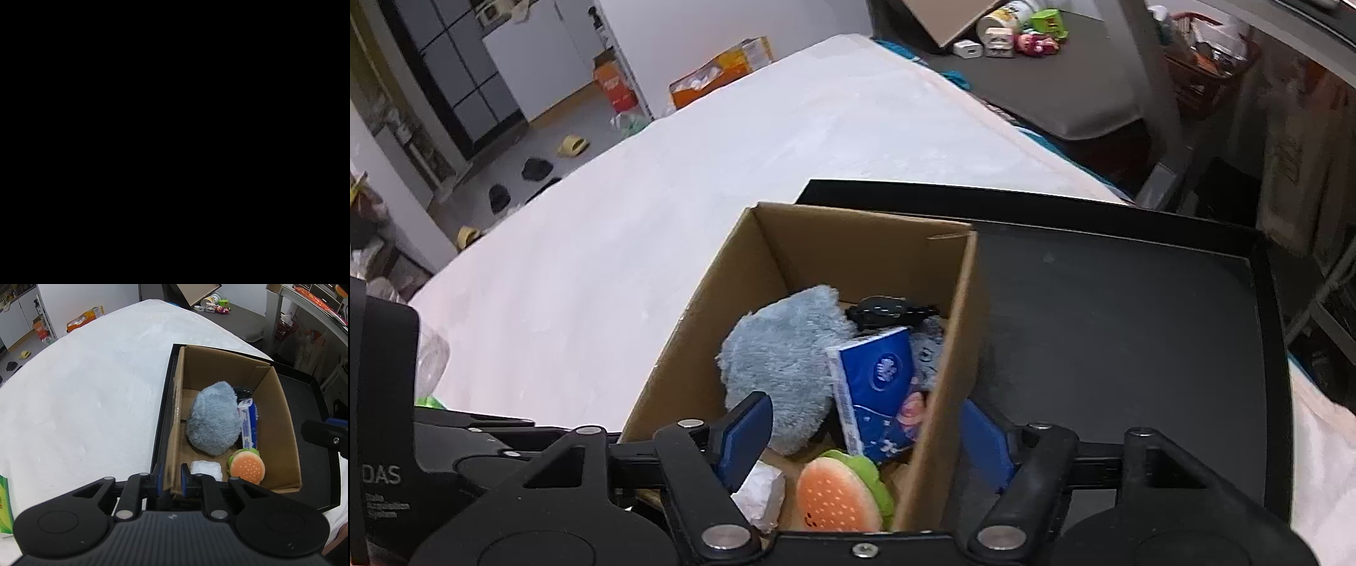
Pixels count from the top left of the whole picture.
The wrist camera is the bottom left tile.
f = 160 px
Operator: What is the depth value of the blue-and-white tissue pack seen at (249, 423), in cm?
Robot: Roughly 20.0 centimeters.
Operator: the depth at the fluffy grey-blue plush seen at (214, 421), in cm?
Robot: Roughly 18.6 centimeters.
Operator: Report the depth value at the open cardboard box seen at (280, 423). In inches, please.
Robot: Roughly 7.4 inches.
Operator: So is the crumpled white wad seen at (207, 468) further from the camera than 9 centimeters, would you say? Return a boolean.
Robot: True
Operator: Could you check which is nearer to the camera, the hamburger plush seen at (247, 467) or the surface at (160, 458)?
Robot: The hamburger plush seen at (247, 467).
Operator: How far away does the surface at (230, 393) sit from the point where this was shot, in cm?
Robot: Roughly 20.5 centimeters.
